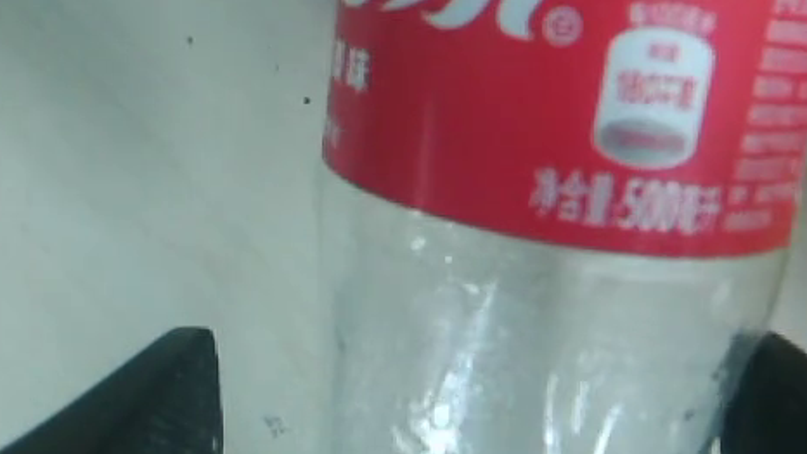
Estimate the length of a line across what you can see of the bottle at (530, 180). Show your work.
Physical span ≈ 5.2 cm
Edges: (327, 159), (795, 208)
Apparent span = √((795 - 327)² + (208 - 159)²) = 471 px
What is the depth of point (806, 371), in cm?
10.2
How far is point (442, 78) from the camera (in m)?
0.084
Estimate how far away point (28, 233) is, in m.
0.158
